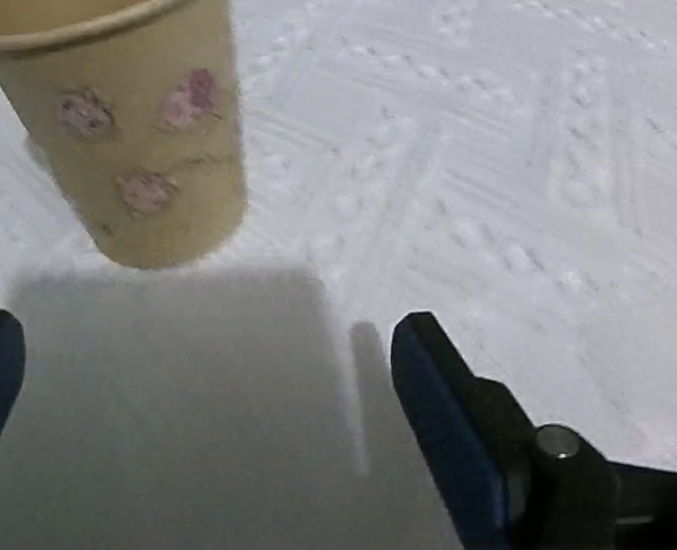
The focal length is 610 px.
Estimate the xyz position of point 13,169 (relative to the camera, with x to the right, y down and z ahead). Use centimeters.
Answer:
(-13.0, -3.9, 21.6)

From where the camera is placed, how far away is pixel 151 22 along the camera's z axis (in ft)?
0.386

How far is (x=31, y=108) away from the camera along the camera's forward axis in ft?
0.439

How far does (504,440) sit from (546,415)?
0.216 feet

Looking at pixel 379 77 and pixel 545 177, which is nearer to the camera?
pixel 545 177

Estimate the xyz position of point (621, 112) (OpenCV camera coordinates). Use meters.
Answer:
(0.112, -0.056, 0.212)

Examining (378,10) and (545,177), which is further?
(378,10)

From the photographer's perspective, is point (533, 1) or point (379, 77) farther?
point (533, 1)

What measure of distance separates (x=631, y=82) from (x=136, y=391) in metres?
0.217

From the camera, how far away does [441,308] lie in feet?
0.543

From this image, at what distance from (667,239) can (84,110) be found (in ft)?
0.569

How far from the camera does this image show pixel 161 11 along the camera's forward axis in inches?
4.60

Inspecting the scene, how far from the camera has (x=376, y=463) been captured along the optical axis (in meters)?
0.139

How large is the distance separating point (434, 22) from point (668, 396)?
0.198 metres

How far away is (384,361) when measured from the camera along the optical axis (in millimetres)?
157

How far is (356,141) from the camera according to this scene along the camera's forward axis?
21.3 centimetres

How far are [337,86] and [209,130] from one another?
98mm

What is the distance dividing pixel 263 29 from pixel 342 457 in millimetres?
212

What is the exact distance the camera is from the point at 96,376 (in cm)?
15.6

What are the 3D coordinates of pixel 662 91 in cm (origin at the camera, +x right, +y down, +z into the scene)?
(13.8, -6.6, 21.9)

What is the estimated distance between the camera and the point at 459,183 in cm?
19.6

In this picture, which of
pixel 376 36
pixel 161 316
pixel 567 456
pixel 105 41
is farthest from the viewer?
pixel 376 36

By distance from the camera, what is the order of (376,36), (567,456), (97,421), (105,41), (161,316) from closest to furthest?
(567,456) < (105,41) < (97,421) < (161,316) < (376,36)
